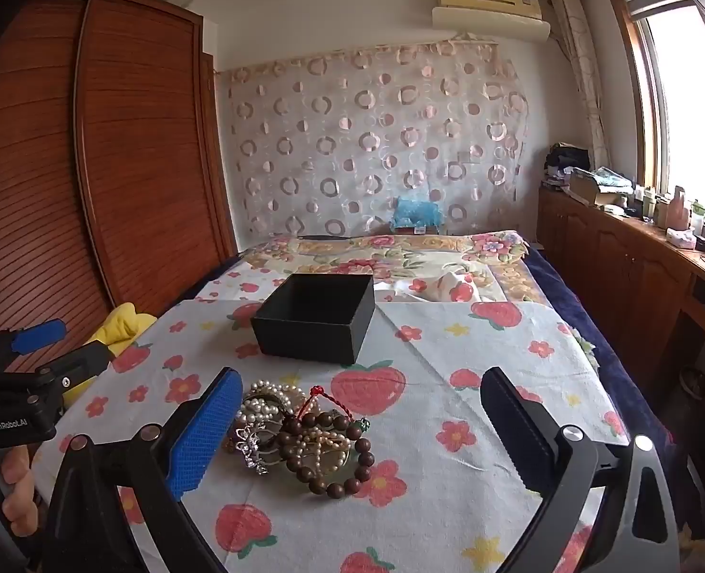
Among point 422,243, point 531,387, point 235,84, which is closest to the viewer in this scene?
point 531,387

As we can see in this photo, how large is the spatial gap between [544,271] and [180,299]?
147.4 cm

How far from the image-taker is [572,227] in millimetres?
1414

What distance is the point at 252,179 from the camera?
6.985ft

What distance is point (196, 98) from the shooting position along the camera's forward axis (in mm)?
1032

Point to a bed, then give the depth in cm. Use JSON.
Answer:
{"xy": [387, 254], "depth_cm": 133.9}

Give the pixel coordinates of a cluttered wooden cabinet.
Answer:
(649, 264)

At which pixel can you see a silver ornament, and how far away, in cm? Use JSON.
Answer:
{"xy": [251, 445], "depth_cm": 21.4}

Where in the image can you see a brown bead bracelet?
(344, 450)

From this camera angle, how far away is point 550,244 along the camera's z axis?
172.3 cm

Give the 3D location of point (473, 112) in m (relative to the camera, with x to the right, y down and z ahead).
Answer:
(0.827, -1.208, 1.652)

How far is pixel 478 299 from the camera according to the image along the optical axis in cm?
74.9

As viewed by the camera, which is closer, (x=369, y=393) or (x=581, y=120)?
(x=369, y=393)

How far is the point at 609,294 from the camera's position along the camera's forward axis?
104.9cm

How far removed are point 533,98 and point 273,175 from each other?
2.067 meters

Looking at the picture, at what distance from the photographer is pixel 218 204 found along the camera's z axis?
136.6cm

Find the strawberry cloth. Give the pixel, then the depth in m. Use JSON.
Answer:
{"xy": [459, 493], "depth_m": 0.172}

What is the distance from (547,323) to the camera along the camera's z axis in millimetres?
340

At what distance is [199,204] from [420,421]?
1.324 m

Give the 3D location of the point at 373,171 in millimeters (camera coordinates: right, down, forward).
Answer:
(148, -821, 1996)

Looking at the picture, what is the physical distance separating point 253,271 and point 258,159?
50.72 inches

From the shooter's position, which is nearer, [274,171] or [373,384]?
[373,384]
